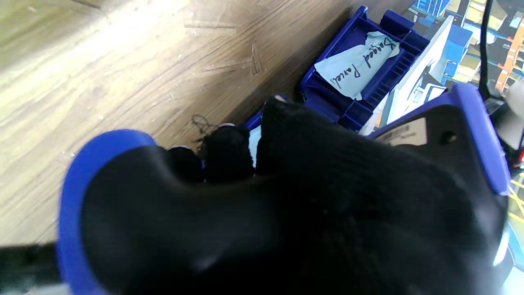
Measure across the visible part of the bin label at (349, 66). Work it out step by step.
Actual span ~ 13.1 cm
Opposite edges: (333, 87), (378, 31)
Span in pixels = sqrt((378 - 333)**2 + (87 - 31)**2) = 72 px
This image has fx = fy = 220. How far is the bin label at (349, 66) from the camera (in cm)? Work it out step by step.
Depth = focal length * actual span / span in pixels = 220 * 13.1 / 72 = 40.0 cm
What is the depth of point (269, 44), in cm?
26.9
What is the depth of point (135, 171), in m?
0.069
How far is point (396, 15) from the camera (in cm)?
38.8
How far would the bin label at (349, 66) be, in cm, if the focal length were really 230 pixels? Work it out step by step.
Depth = focal length * actual span / span in pixels = 230 * 13.1 / 72 = 41.8 cm
